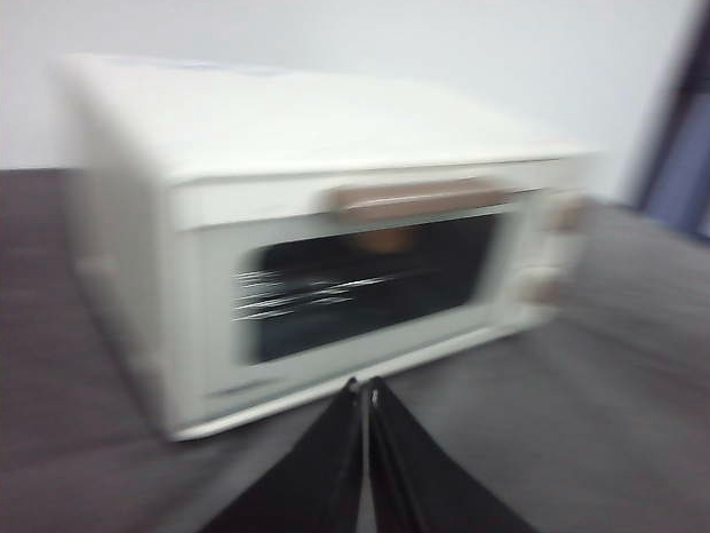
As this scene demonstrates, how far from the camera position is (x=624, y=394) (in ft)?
1.616

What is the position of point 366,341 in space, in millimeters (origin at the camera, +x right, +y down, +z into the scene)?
(9, 56, 387)

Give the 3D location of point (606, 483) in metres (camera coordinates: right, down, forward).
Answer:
(0.191, 0.165, 0.392)

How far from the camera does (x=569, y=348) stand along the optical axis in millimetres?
543

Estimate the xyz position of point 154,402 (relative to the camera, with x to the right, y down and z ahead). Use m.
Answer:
(-0.125, 0.085, 0.328)

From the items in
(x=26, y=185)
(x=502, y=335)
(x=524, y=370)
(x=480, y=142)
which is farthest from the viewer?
(x=26, y=185)

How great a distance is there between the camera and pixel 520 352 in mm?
519

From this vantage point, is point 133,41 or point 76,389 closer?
point 76,389

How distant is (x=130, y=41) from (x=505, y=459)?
2.033ft

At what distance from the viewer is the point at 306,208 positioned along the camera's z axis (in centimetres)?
28.2

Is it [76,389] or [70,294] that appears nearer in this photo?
[76,389]

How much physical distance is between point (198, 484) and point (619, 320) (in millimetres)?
508

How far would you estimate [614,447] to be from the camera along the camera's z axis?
426 mm

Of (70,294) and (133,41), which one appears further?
(133,41)

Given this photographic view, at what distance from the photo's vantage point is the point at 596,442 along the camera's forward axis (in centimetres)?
42.8

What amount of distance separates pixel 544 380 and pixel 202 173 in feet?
1.250

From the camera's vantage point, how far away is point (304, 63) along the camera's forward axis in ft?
2.564

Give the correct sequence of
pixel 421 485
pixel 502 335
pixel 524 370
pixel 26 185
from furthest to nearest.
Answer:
1. pixel 26 185
2. pixel 502 335
3. pixel 524 370
4. pixel 421 485

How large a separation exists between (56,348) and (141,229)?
0.669 feet

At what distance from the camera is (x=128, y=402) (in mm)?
375

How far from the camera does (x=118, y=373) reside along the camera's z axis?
39.6cm

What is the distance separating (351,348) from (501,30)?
2.817 feet

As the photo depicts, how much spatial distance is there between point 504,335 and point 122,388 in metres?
0.361
